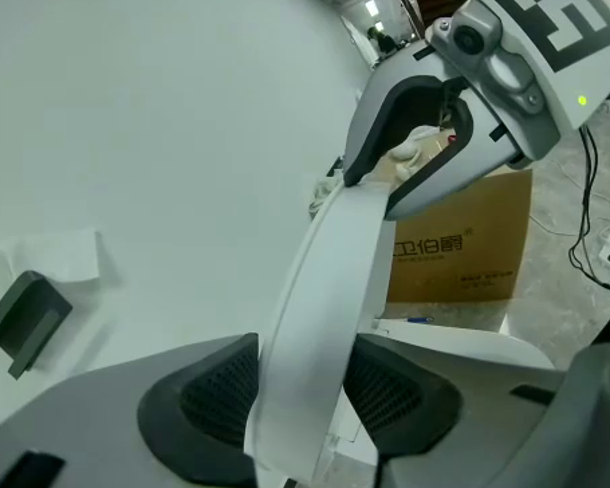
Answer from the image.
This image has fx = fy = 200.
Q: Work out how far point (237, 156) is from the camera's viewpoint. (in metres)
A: ~0.601 m
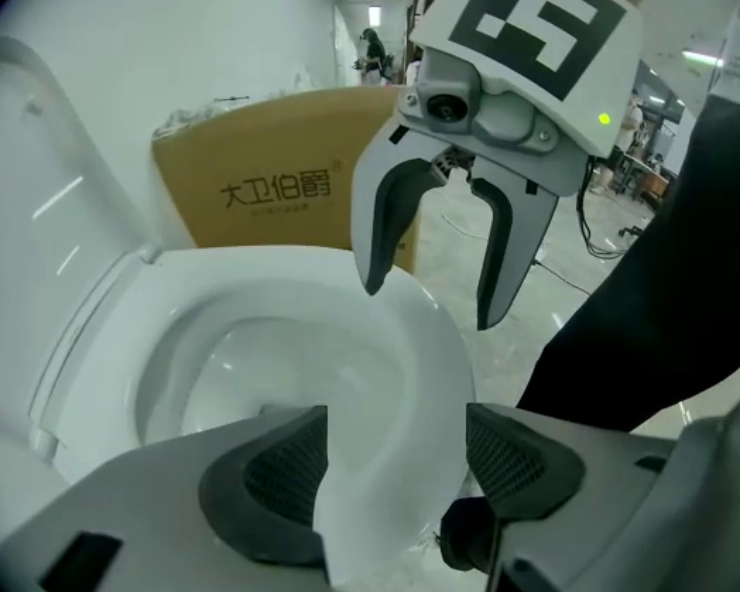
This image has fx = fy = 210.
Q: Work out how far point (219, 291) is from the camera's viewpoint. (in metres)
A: ~0.278 m
